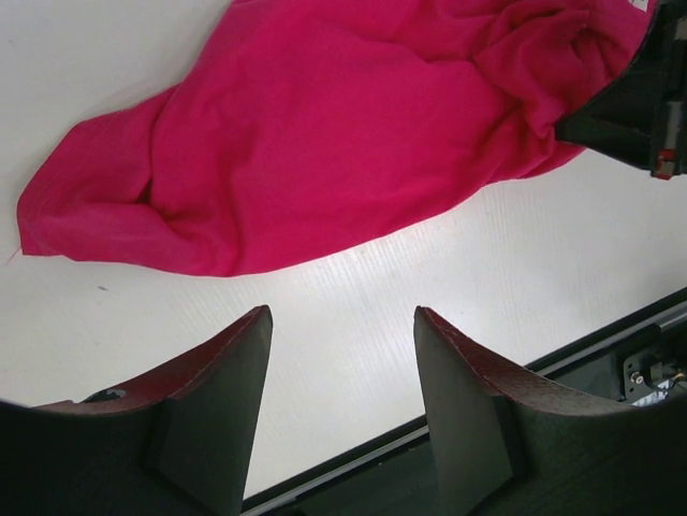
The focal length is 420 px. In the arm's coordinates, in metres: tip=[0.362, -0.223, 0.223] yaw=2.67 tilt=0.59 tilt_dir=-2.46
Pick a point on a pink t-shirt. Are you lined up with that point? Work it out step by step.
Pink t-shirt: pixel (312, 149)
Where the gripper would land: (277, 200)
Gap right in the picture ~ 0.029 m
Gap up in the picture ~ 0.038 m
Picture right, in the arm's axes = (cos(yaw), sin(yaw)) = (cos(2.67), sin(2.67)) = (-0.891, 0.454)
Picture up, in the arm's axes = (-sin(yaw), cos(yaw)) = (-0.454, -0.891)
Move = gap right * picture right + gap up * picture up = 0.029 * (-0.891, 0.454) + 0.038 * (-0.454, -0.891) = (-0.043, -0.021) m
Goal = tip + move = (0.362, -0.223) + (-0.043, -0.021) = (0.319, -0.244) m
Length of the move = sqrt((-0.043)**2 + (-0.021)**2) = 0.048 m
Lined up (within 0.02 m)? 0.048 >= 0.02, so no
